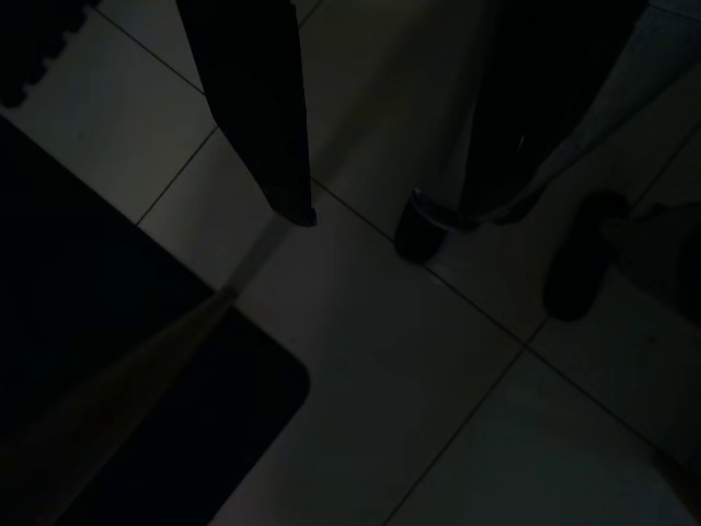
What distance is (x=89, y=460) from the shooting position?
26.1cm

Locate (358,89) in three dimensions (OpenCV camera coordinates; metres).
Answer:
(0.013, -0.284, 0.672)

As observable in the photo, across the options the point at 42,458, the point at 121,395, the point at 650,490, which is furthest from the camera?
the point at 650,490

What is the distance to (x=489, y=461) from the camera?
624 millimetres

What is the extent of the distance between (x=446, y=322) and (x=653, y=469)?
13.66 inches

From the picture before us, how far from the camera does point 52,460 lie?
0.234 metres

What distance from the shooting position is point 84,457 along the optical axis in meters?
0.256

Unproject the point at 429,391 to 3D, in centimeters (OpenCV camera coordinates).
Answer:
(11.6, 17.3, 63.6)

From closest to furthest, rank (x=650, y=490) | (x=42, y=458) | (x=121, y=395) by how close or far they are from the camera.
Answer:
(x=42, y=458), (x=121, y=395), (x=650, y=490)

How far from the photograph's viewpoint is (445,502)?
2.061 feet

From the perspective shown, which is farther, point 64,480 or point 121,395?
point 121,395

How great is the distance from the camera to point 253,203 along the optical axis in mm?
678

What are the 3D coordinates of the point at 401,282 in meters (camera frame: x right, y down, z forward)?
(0.076, 0.014, 0.646)

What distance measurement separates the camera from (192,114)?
704 millimetres

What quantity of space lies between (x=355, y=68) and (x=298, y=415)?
539mm

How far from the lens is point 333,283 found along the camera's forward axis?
656mm

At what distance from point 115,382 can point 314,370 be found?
360 millimetres

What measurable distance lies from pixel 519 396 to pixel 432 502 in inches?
7.86

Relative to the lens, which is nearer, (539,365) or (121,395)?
(121,395)

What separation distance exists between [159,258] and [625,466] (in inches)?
29.60

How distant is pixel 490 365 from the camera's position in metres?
0.629

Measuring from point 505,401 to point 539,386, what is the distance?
5.3 centimetres

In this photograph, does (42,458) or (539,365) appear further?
(539,365)
